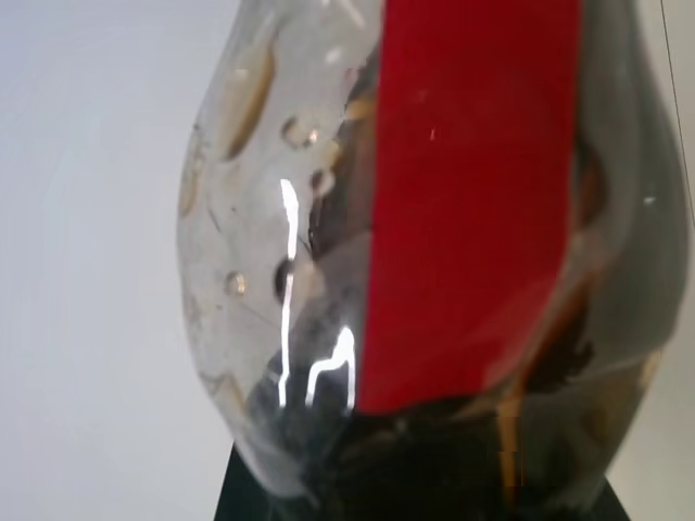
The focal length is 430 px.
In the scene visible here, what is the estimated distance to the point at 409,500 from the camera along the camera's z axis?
0.057 m

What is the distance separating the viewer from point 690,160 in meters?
0.173

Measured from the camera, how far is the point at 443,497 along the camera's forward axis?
5.7 cm

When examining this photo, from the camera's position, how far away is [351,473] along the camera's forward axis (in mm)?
66

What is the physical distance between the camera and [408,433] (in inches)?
3.19
